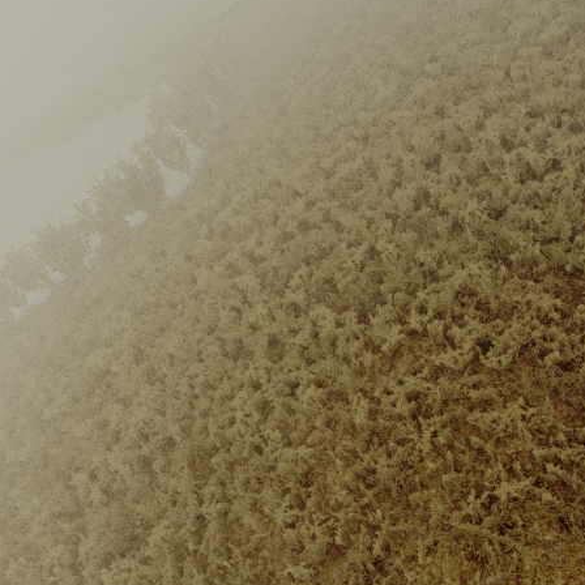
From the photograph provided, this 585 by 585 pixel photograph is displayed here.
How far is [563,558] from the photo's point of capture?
18.4 ft

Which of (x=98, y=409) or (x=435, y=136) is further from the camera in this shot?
(x=435, y=136)

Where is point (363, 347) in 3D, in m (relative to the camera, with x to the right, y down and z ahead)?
(1.33, 1.04, 8.37)

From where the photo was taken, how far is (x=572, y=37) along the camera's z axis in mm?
10779

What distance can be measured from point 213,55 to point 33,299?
51.6 feet

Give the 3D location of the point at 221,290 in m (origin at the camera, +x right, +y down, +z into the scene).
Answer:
(-1.86, -0.07, 10.57)

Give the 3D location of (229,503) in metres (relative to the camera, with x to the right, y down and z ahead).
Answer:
(-1.18, 3.76, 7.71)

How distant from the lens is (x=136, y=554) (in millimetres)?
7500

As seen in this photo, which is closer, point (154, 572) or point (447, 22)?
point (154, 572)

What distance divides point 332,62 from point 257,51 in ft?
24.2

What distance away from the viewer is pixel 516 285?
25.6 ft

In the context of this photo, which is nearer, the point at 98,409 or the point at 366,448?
the point at 366,448

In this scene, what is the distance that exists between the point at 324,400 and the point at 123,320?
6819 mm

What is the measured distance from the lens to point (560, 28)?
35.7 feet

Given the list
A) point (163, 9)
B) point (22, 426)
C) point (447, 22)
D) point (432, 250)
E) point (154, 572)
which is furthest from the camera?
point (163, 9)

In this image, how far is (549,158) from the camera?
9.20 m

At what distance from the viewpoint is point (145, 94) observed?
98.7ft

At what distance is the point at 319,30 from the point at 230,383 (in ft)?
58.7

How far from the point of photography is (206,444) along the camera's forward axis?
7.98 meters

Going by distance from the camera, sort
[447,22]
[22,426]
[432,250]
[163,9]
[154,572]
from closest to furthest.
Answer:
[154,572] → [432,250] → [22,426] → [447,22] → [163,9]

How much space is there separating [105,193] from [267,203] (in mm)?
8596

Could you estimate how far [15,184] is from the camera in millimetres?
33329
